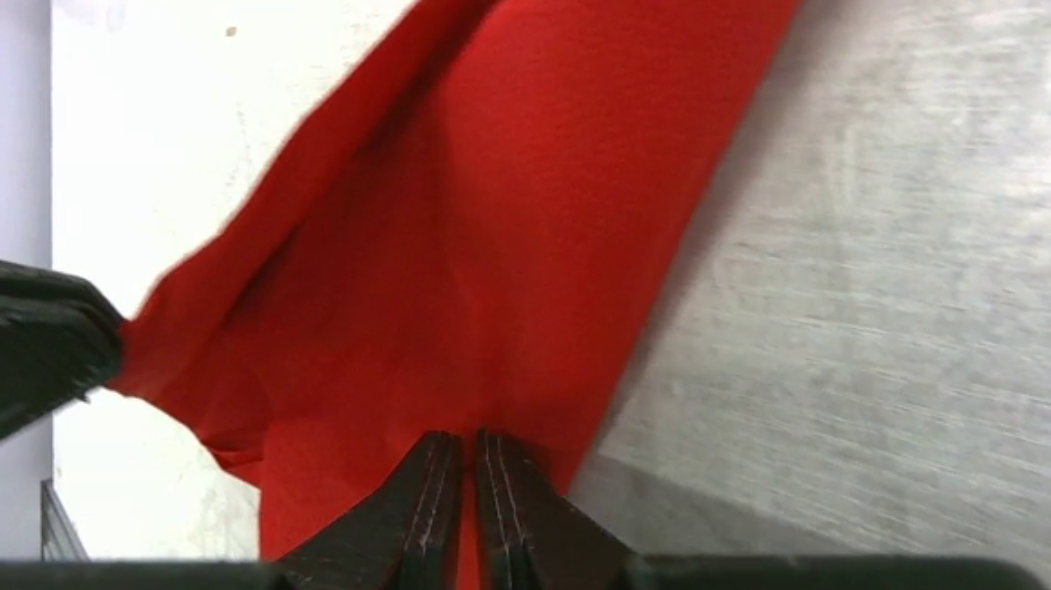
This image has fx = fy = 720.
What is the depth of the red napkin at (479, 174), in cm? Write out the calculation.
Actual size ≈ 6.9 cm
Opposite edges: (360, 66), (641, 321)
Size in the image = √((641 − 360)² + (321 − 66)²) = 379 px
Distance = focal length × actual size / size in the image = 720 × 6.9 / 379 = 13.1 cm
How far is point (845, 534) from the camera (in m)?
0.10
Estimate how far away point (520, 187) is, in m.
0.12
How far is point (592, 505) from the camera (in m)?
0.14
